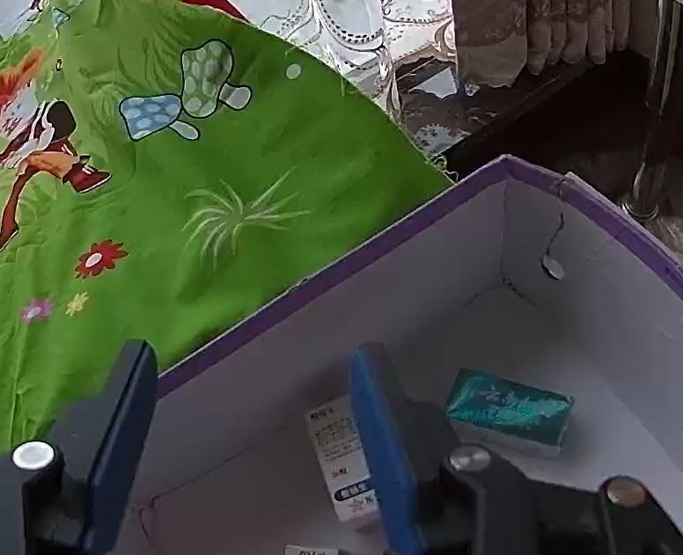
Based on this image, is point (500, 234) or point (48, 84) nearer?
point (500, 234)

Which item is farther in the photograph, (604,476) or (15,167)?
(15,167)

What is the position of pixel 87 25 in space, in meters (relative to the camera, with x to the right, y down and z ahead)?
(-0.211, -0.212, 0.385)

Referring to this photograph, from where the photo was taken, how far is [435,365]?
332 mm

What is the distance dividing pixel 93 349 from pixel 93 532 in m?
0.22

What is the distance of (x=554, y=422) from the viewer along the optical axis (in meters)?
0.27

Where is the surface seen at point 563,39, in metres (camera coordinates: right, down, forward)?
(0.461, -0.453, 0.944)

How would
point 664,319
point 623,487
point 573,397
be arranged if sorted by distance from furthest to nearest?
1. point 573,397
2. point 664,319
3. point 623,487

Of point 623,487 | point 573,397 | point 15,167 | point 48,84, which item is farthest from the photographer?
point 48,84

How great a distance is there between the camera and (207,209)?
0.922 feet

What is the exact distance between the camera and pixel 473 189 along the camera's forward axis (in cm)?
26.1

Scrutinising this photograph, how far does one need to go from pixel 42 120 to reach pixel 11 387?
267 mm

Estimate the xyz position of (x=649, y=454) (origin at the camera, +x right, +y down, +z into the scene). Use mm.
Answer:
(182, 106, 267)

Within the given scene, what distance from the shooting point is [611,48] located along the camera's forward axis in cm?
98.4

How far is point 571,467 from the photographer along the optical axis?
0.912ft

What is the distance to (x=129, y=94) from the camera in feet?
1.12

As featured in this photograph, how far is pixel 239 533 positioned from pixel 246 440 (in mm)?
59

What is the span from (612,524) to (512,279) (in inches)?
11.08

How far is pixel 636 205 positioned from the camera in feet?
2.61

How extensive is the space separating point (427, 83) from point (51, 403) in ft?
3.37

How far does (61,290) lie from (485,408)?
253 millimetres

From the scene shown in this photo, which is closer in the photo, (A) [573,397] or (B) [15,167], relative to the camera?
(A) [573,397]

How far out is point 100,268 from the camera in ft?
0.96
